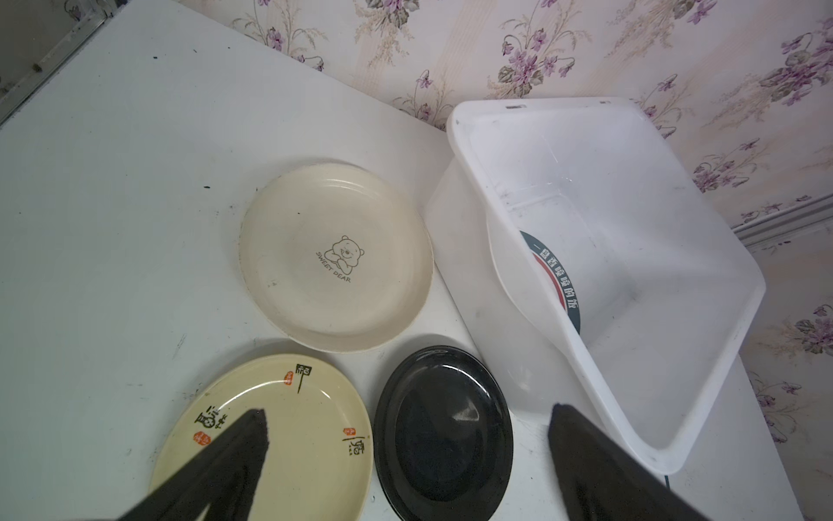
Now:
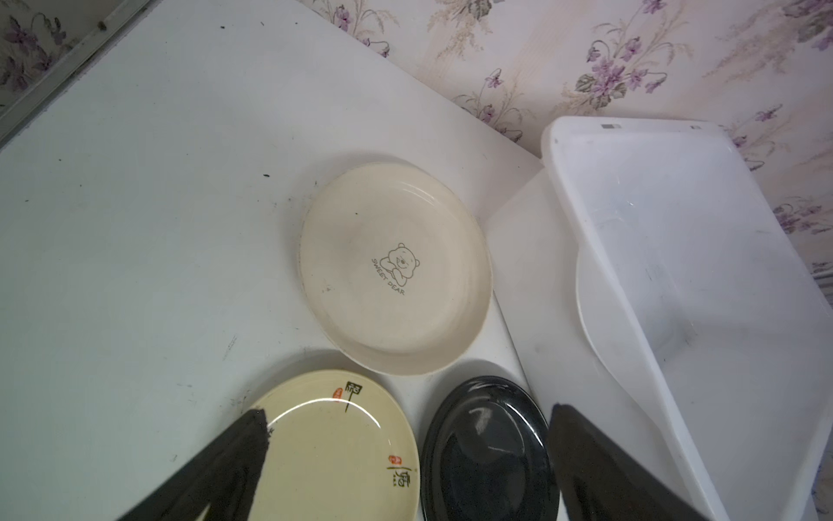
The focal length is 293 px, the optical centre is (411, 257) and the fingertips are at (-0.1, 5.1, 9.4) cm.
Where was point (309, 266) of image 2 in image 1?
[252, 264]
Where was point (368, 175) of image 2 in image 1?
[305, 177]
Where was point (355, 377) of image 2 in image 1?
[303, 359]
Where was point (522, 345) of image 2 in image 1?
[467, 315]
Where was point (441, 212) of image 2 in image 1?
[381, 204]
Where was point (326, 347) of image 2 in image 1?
[276, 336]
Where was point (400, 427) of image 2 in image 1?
[352, 400]
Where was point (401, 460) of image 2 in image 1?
[355, 430]
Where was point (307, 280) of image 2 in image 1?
[251, 277]
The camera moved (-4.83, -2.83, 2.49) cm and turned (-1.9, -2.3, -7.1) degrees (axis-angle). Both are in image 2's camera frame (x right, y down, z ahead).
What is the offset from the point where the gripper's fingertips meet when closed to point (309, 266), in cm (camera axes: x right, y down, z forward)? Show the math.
Match in image 1: (252, 264)
Lens distortion: small
Corrected for the turn = (252, 264) rotated by (1.9, 2.3, 7.1) degrees = (268, 236)
Parallax in x = 268 - 309 = -41 px
Pixels from centre = 268 - 411 = -143 px
Depth = (focal length * move right - pixels from centre * move ahead) / parallax = (293 * (-4.83) - (-143) * 2.49) / (-41) = (-1415.19 - (-356.07)) / (-41) = -1059.12 / (-41) = 25.8 cm
Right of the camera = (x - centre x) * depth / focal length = (309 - 411) * 25.8 / 293 = -9.0 cm
Down from the camera = (y - centre y) * depth / focal length = (266 - 257) * 25.8 / 293 = 0.8 cm
Offset = (right, down, depth) - fingertips = (-9.0, 0.8, 25.8) - (-0.1, 5.1, 9.4) = (-8.9, -4.3, 16.4) cm
Between the fingers? no
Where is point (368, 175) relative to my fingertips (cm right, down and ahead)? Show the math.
Match in image 1: (305, 177)
Lens distortion: small
Corrected for the turn = (305, 177) rotated by (1.9, 2.3, 7.1) degrees = (328, 156)
Parallax in x = 328 - 368 = -40 px
Pixels from centre = 328 - 411 = -83 px
Depth = (focal length * move right - pixels from centre * move ahead) / parallax = (293 * (-4.83) - (-83) * 2.49) / (-40) = (-1415.19 - (-206.67)) / (-40) = -1208.52 / (-40) = 30.2 cm
Right of the camera: about -4.4 cm
Down from the camera: about -7.8 cm
Offset = (right, down, depth) - fingertips = (-4.4, -7.8, 30.2) - (-0.1, 5.1, 9.4) = (-4.3, -12.9, 20.8) cm
Between the fingers? no
